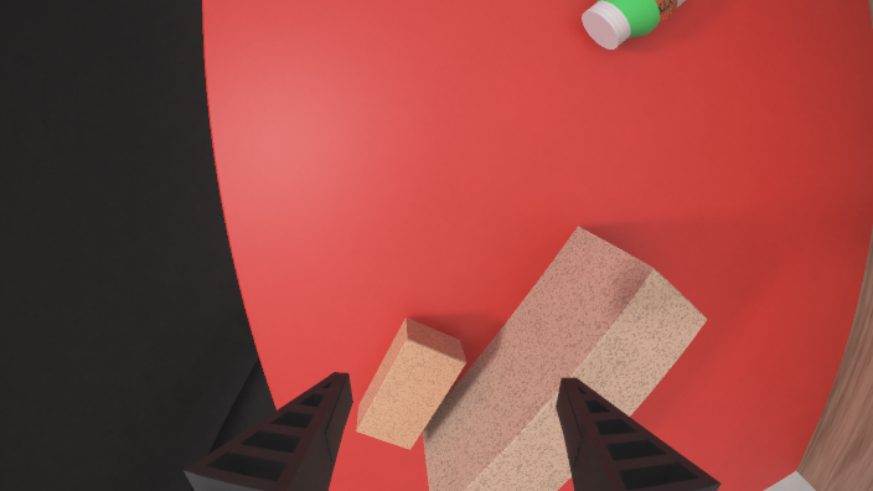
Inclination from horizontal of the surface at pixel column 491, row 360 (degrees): 90
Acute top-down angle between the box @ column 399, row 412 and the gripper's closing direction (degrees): 62
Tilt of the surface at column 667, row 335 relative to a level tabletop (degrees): 0
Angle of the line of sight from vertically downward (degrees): 16
